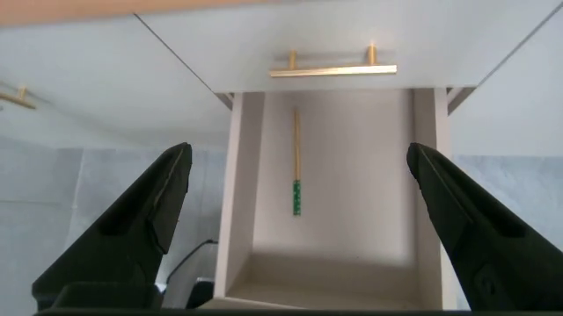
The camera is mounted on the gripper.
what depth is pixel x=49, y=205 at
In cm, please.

105.5 cm

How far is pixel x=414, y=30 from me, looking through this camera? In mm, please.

268 mm

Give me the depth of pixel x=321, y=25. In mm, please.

268 mm

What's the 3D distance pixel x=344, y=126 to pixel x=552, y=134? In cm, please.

38.2 cm

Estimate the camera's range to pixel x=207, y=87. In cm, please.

41.6 cm

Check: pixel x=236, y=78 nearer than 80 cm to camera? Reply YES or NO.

YES

